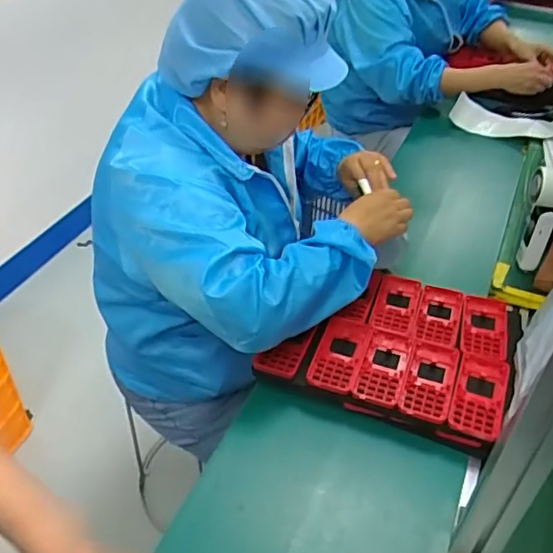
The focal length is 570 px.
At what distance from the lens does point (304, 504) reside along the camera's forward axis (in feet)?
2.250

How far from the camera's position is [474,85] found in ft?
5.402

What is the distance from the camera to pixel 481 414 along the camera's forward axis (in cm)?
74.7

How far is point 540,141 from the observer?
1471 millimetres

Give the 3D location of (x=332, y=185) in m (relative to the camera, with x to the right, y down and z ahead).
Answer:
(0.105, -0.172, 1.080)

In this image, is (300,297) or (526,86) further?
(526,86)

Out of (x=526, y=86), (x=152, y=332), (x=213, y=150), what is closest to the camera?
(x=213, y=150)

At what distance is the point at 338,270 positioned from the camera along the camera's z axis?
2.613ft

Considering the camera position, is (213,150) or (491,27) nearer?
(213,150)

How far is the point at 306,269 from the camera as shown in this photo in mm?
761

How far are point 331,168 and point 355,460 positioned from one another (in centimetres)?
53.3

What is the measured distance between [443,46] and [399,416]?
141.0 centimetres

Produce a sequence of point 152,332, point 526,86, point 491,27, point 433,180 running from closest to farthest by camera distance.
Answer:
point 152,332, point 433,180, point 526,86, point 491,27

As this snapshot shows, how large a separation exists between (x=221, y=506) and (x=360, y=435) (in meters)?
0.204

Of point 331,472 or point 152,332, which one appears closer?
point 331,472

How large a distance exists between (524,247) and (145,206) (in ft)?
2.153

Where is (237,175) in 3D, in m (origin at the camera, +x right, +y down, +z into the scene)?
(-0.055, -0.144, 0.816)

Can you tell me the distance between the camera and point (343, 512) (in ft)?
2.226

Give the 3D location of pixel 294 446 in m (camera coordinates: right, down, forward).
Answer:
(0.024, 0.221, 0.743)

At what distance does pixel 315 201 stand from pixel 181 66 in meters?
0.509

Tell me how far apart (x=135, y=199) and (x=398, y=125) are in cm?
126.7

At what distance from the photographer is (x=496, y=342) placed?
2.763 feet

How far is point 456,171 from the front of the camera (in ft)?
4.663
